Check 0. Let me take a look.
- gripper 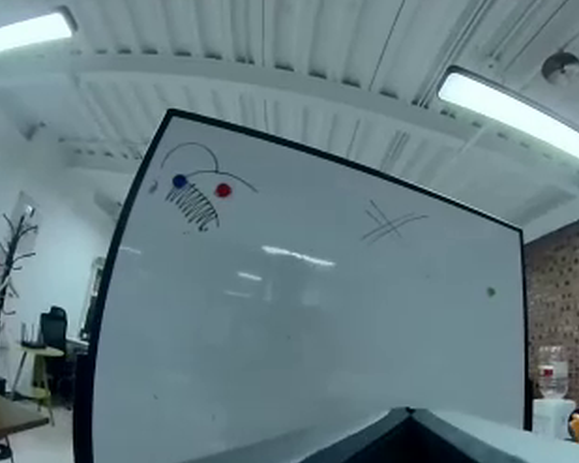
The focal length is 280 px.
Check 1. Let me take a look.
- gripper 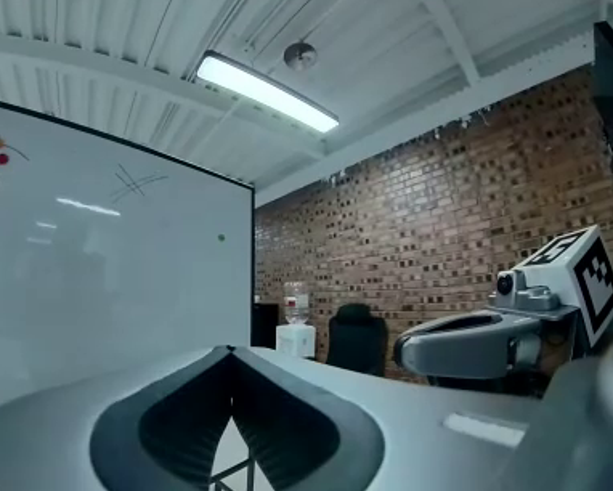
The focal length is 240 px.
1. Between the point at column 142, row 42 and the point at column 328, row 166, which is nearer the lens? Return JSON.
{"answer": "point at column 142, row 42"}
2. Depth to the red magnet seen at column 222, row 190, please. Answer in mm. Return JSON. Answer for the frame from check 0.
{"answer_mm": 690}
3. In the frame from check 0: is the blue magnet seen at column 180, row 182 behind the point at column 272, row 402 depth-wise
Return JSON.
{"answer": true}
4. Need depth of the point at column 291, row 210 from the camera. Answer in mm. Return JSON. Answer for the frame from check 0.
{"answer_mm": 699}
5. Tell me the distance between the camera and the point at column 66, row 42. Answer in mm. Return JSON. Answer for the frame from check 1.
{"answer_mm": 841}
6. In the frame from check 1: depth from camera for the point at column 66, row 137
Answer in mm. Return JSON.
{"answer_mm": 450}
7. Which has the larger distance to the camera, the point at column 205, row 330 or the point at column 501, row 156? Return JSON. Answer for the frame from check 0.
{"answer": "point at column 501, row 156"}
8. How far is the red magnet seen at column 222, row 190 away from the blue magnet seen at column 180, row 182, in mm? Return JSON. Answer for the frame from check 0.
{"answer_mm": 94}
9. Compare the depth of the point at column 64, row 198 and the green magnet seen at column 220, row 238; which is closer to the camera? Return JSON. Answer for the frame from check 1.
{"answer": "point at column 64, row 198"}
